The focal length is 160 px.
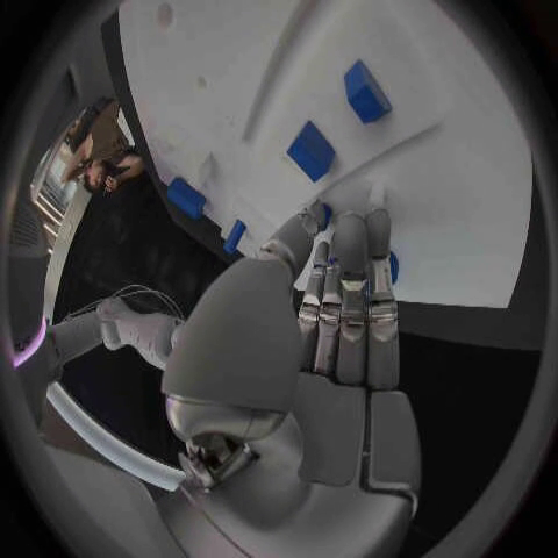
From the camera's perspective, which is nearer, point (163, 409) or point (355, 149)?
point (355, 149)

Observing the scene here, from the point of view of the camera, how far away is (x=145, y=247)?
582 millimetres

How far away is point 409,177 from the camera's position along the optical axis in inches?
2.56

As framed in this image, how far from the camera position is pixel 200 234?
496mm

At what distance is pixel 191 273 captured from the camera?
64.8 centimetres

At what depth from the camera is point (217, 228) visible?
0.362 meters

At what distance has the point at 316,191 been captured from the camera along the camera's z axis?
0.355ft

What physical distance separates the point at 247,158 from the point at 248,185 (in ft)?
0.099

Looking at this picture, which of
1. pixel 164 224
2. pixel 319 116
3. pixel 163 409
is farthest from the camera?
pixel 163 409

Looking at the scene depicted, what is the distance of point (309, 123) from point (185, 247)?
0.709 m

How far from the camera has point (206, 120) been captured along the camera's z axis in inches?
3.76

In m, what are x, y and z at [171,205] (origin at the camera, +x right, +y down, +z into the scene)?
(-0.346, -0.187, 0.408)

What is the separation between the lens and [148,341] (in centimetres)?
28.5

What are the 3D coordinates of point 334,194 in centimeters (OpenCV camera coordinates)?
(3.9, -5.1, 10.9)

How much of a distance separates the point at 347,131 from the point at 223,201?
0.184 meters

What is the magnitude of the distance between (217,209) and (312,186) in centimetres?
18.2

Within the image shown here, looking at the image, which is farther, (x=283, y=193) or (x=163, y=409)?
(x=163, y=409)

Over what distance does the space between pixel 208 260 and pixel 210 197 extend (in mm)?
527

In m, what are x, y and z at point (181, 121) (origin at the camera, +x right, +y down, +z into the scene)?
(-0.090, -0.114, 0.099)

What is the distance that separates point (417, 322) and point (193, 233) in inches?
27.10

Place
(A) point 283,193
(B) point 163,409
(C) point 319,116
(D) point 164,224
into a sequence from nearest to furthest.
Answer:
1. (C) point 319,116
2. (A) point 283,193
3. (D) point 164,224
4. (B) point 163,409

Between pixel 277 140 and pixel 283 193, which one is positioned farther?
pixel 283 193

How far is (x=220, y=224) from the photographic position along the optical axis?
0.280 m
